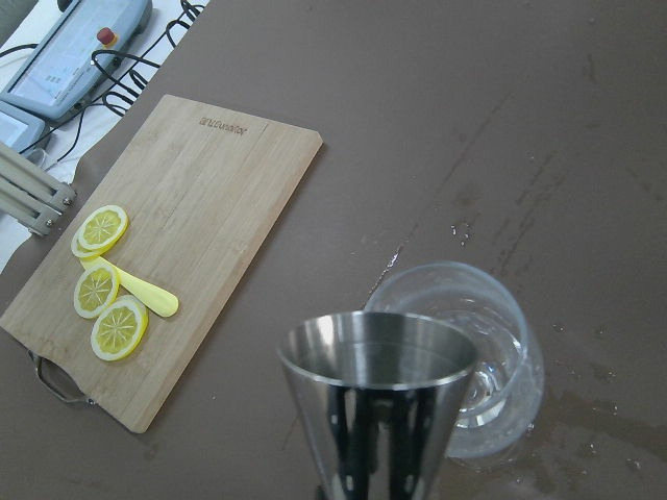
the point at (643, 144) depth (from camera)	39.1 centimeters
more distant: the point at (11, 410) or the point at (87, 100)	The point at (87, 100)
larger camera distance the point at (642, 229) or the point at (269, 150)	The point at (269, 150)
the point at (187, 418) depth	41.9 centimeters
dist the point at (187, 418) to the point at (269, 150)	27.0 centimeters
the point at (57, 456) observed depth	44.5 centimeters
